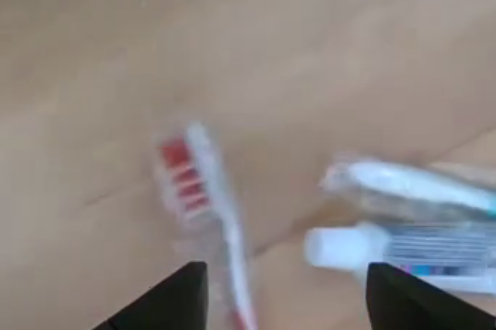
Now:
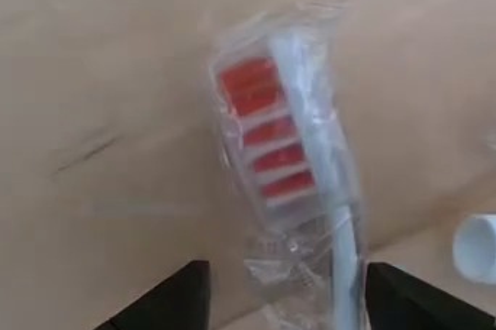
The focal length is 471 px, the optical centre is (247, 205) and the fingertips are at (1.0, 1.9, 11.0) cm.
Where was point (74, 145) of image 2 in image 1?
[85, 194]
